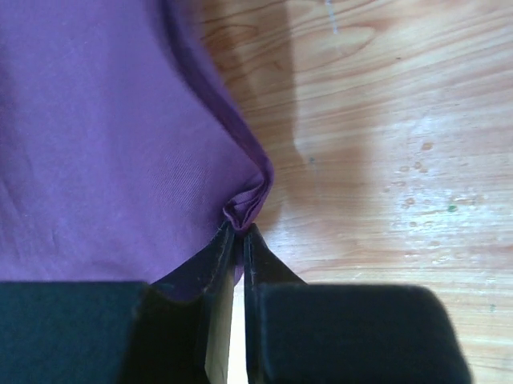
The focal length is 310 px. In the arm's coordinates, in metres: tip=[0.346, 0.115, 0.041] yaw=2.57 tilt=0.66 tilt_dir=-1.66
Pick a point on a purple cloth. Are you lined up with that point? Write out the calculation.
Purple cloth: pixel (131, 154)
Going straight down, the gripper lands at: (258, 212)
Error right in the image ≈ -0.073 m
Error up in the image ≈ 0.030 m
Image right, in the arm's axes = (cos(yaw), sin(yaw)) = (cos(2.57), sin(2.57)) = (-0.841, 0.541)
Image up, in the arm's axes = (-sin(yaw), cos(yaw)) = (-0.541, -0.841)
Move = error right · image right + error up · image up = -0.073 · (-0.841, 0.541) + 0.030 · (-0.541, -0.841) = (0.045, -0.065) m
Target = tip + move = (0.346, 0.115) + (0.045, -0.065) = (0.391, 0.050) m
Distance to move = √(0.045² + (-0.065)²) = 0.079 m
Lined up (within 0.02 m)? 0.079 ≥ 0.02, so no
